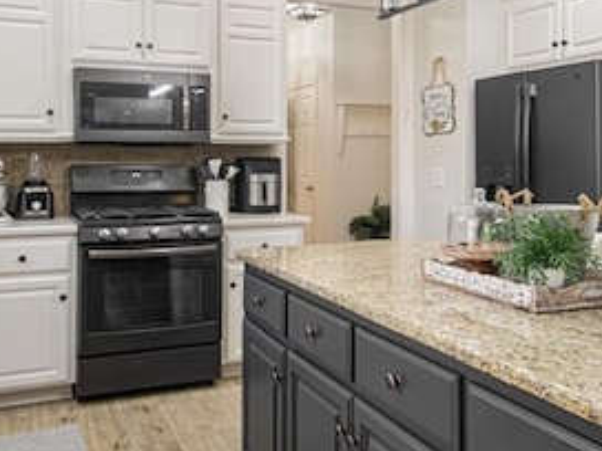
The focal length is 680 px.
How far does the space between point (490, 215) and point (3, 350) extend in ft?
8.49

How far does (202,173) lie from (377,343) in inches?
107

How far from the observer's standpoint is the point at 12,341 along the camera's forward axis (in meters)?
3.46

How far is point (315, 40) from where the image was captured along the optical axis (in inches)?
262

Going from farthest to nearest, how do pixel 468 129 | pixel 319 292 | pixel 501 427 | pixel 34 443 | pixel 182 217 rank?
pixel 468 129, pixel 182 217, pixel 34 443, pixel 319 292, pixel 501 427

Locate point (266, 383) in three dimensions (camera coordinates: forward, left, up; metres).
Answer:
(2.38, 0.12, -0.53)

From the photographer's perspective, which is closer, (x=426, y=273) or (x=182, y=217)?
(x=426, y=273)

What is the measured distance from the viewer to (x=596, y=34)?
3.66 metres

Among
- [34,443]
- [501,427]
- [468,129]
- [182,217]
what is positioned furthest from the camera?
[468,129]

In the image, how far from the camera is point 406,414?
1545 millimetres

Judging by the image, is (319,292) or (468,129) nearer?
(319,292)

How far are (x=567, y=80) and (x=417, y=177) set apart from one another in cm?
156

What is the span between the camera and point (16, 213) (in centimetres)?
385

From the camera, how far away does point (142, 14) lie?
3687 mm

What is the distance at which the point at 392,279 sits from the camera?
2001 mm

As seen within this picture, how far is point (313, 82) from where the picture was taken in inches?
263

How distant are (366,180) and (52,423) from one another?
13.4 ft

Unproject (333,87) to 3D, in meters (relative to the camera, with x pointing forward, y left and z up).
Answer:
(6.41, -0.31, 1.34)

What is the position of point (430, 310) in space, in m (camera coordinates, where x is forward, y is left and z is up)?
(1.60, -0.30, -0.19)

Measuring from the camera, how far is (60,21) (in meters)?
3.63

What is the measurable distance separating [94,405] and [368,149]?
3.95 metres

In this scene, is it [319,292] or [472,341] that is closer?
[472,341]

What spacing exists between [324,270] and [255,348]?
0.49 meters
